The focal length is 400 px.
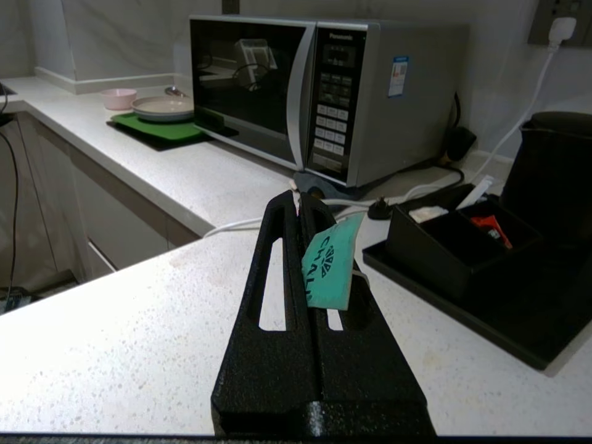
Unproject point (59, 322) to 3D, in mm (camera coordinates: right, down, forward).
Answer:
(-259, 110, 416)

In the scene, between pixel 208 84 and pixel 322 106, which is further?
pixel 208 84

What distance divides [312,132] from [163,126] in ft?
1.562

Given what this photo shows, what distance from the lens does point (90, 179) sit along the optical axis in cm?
106.7

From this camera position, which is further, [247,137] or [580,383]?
[247,137]

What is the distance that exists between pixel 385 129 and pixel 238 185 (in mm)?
286

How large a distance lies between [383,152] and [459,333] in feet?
1.260

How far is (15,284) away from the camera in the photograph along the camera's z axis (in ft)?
4.904

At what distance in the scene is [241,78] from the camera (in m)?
0.811

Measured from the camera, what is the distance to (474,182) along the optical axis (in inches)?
33.27

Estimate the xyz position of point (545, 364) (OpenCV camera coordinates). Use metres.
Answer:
(0.242, 0.140, 0.408)

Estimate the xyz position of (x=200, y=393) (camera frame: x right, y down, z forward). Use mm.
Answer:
(-88, 157, 358)

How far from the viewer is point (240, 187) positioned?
75.4 centimetres

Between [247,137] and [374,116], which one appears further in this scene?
[247,137]

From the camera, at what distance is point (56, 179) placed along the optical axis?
4.385 feet

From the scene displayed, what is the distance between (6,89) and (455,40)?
151.4cm

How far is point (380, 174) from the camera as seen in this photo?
2.531 feet

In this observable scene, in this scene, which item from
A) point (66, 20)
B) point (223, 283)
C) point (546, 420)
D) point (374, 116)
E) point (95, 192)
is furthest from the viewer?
point (66, 20)

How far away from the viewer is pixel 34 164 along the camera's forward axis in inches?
54.35

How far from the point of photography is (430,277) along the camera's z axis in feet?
1.618

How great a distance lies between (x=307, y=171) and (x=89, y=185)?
696 mm

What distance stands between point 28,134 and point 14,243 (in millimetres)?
431

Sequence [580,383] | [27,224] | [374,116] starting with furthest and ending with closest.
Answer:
[27,224] → [374,116] → [580,383]
